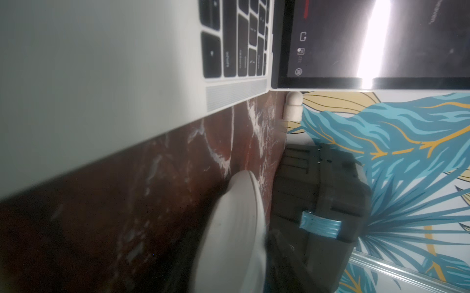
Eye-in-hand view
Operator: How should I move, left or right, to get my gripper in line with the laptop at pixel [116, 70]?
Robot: left
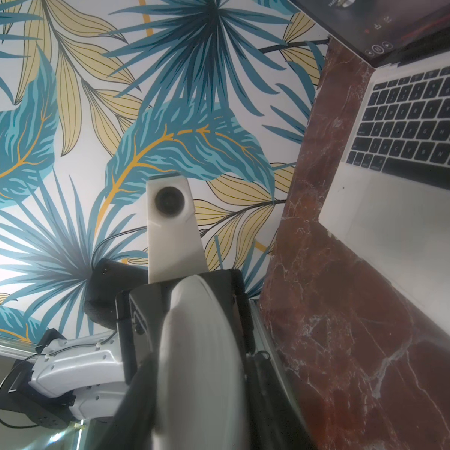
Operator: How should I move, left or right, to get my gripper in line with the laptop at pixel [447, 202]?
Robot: right
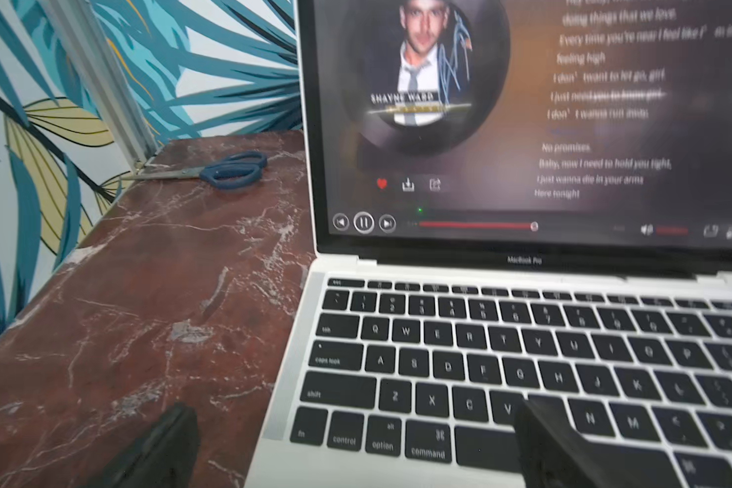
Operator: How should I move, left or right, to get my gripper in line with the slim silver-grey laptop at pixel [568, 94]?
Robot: right
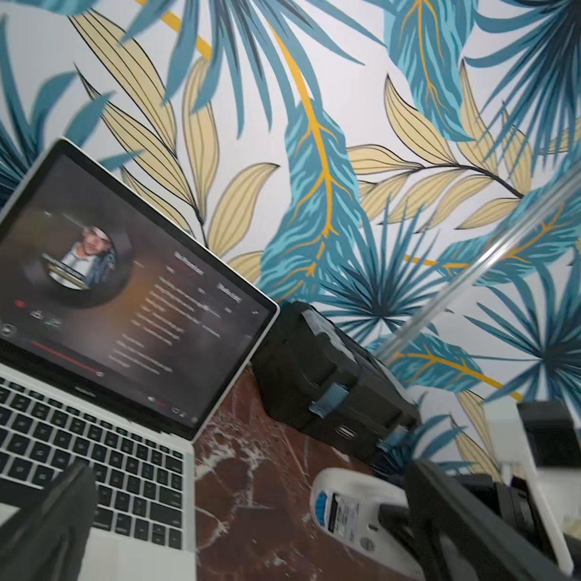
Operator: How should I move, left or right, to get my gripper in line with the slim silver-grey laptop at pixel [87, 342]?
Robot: left
